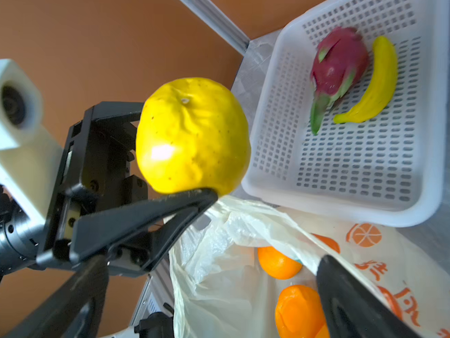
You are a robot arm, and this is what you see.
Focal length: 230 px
**Tell me whether the hand should shift up or down, as the wrist camera sees it, to point at the bag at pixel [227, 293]. Answer in a sentence.**
To be aimed dead at the bag, I should move in my camera view down.

**Say the depth of the banana. Answer in a sentence.**
The banana has a depth from the camera of 35.0 cm.

**What distance lies between the orange at pixel [281, 267] and the tips of the gripper? Answer in a sentence.**
From the end effector fingertips to the orange at pixel [281, 267] it is 31.8 cm.

**The bag: left or right of the hand? Answer in a sentence.**
The side of the gripper that the bag is on is the right.

**I'm aiming for the basket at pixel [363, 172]: left or right from here? Answer in a sentence.**
To center on the basket, the arm must translate right.

**How far forward must the end effector still travel before its fingertips draw even with the bag? Answer in a sentence.**
For the fingertips to be even with the bag, the arm must advance 15.5 cm.

